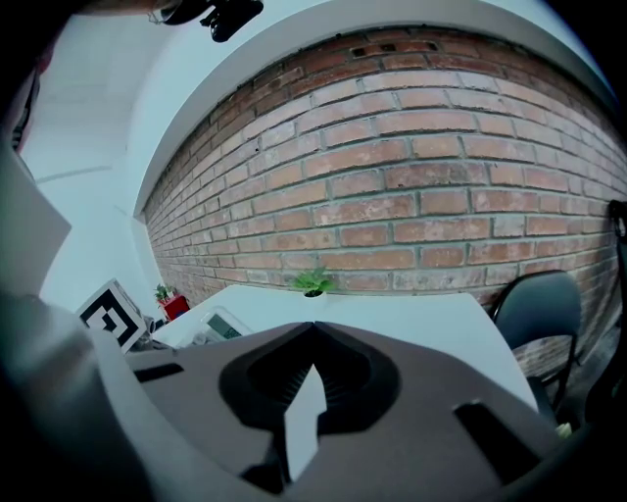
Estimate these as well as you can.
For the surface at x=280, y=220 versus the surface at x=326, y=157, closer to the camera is the surface at x=326, y=157.
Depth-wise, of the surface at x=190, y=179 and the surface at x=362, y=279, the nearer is the surface at x=362, y=279.
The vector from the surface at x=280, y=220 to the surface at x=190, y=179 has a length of 546 millimetres.
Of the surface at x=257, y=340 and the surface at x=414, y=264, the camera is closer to the surface at x=257, y=340.
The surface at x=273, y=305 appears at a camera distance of 396 millimetres.
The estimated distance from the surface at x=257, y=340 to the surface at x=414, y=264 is 340 millimetres.
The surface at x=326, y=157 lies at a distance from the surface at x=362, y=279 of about 303 millimetres.
